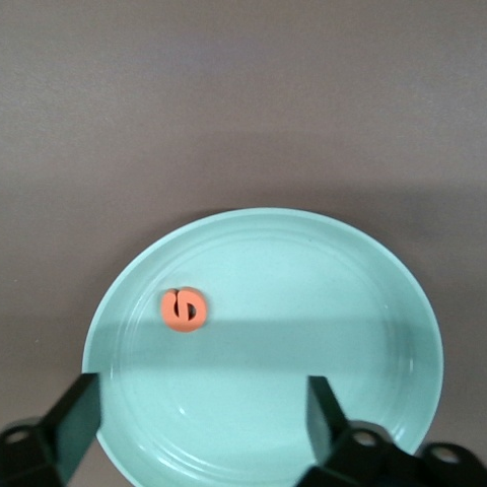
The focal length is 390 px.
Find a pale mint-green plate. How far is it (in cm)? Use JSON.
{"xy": [309, 298], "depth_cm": 22.5}
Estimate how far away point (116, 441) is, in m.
0.229
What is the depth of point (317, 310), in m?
0.227
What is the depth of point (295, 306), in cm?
22.7
